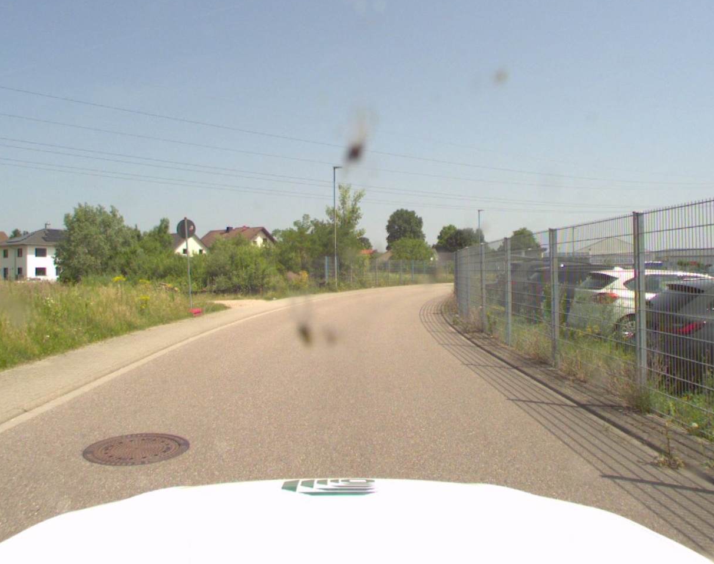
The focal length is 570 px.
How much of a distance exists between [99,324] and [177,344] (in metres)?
1.82

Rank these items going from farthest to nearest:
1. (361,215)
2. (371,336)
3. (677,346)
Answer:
(361,215)
(371,336)
(677,346)

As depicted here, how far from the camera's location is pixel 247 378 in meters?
7.69

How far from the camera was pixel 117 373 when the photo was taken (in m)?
7.86

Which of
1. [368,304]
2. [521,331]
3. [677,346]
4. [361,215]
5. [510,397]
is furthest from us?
[361,215]

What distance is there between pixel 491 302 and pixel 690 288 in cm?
759

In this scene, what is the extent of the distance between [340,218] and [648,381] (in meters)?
34.4

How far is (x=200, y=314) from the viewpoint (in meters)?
17.1

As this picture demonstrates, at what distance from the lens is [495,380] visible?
7846mm

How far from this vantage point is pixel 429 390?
23.5 ft

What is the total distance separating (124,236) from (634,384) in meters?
56.1

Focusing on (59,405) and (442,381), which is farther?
(442,381)

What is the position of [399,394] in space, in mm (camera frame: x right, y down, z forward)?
(484, 1309, 6885)

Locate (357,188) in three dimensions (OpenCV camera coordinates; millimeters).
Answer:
(-60, -6420, 39659)

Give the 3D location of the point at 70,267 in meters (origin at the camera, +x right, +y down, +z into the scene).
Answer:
(-28.20, -1.39, 54.28)

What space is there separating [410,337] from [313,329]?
2.67m

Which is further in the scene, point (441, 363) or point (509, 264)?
point (509, 264)

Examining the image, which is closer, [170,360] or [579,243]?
[579,243]

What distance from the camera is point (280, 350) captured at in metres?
10.2

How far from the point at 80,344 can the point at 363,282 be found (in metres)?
30.9

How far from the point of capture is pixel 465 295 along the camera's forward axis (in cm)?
1719

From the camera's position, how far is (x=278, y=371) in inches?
324

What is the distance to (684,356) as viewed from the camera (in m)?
5.57
